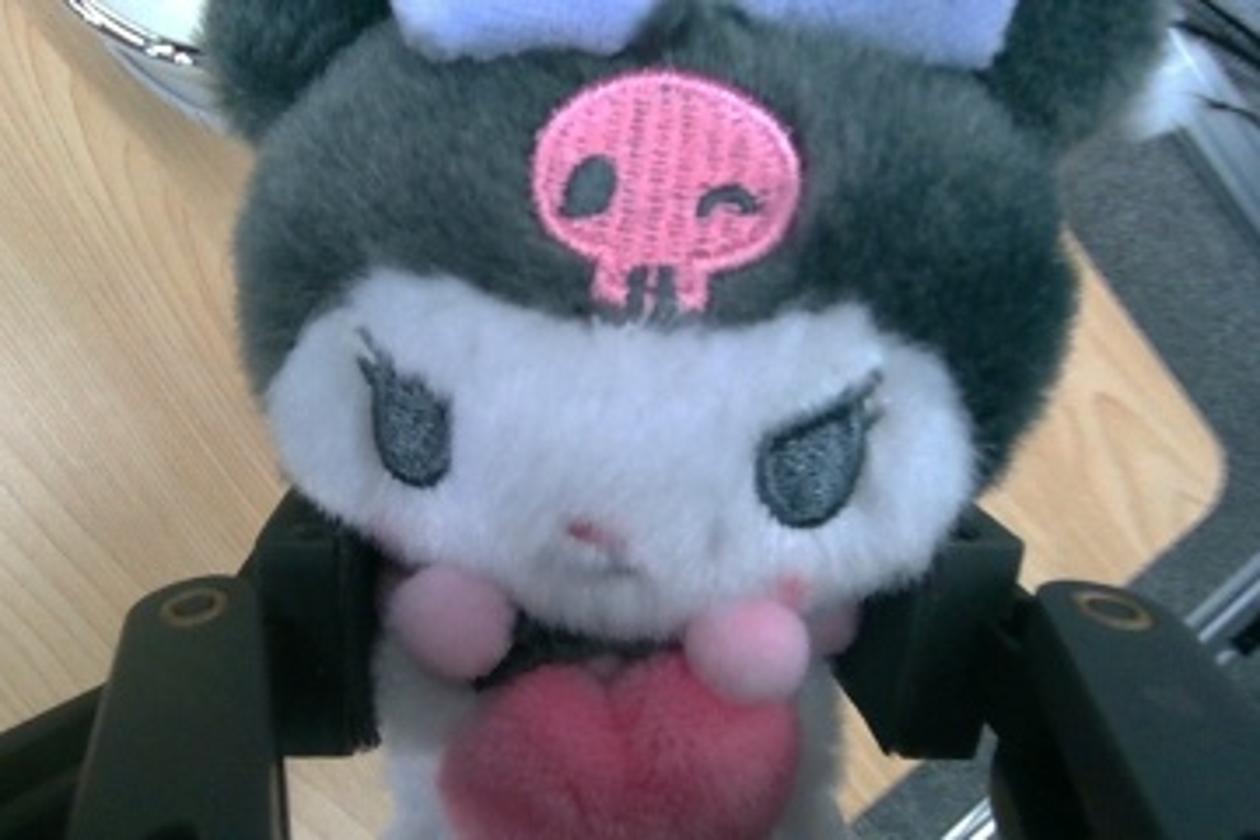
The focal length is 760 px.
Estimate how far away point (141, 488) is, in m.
0.277
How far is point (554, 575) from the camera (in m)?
0.066
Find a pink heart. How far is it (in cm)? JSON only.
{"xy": [621, 757], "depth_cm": 6.4}
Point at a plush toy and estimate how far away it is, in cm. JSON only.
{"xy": [659, 278], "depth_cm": 5.7}
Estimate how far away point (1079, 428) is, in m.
0.305
